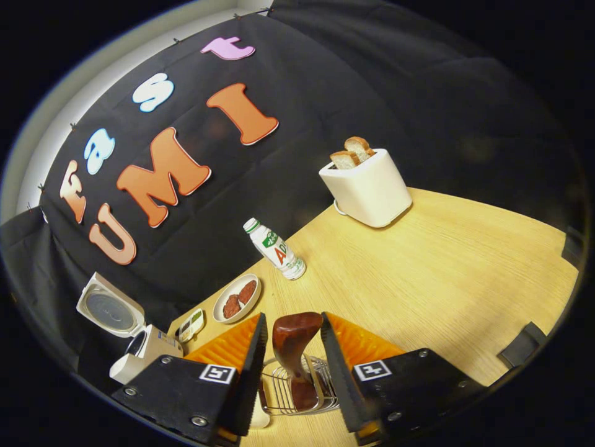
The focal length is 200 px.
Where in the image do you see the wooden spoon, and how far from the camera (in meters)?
(293, 344), 0.098 meters

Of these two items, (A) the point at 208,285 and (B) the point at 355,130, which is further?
(A) the point at 208,285

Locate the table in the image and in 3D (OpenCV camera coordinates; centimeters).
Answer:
(436, 273), at (19.1, 7.6, 21.8)

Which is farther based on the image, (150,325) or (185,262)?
(185,262)

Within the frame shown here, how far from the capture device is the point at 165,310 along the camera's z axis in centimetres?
81.5

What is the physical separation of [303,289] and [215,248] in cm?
50.9

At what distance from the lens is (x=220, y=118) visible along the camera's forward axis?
609mm

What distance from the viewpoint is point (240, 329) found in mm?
113

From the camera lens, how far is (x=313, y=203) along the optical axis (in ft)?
2.532

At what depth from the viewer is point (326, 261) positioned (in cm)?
42.6

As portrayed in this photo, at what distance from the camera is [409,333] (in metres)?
0.174

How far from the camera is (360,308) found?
261mm

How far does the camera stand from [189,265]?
0.766 m

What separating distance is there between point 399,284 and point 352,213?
24.6 cm

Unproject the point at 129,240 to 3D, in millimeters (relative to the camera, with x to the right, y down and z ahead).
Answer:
(-779, 85, 681)

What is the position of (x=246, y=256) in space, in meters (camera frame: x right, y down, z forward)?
(-0.212, 0.156, 0.799)

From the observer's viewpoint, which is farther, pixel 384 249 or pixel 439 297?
pixel 384 249

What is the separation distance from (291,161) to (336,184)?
1.139 feet

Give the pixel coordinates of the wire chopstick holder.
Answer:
(299, 391)

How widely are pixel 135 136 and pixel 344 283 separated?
945 mm
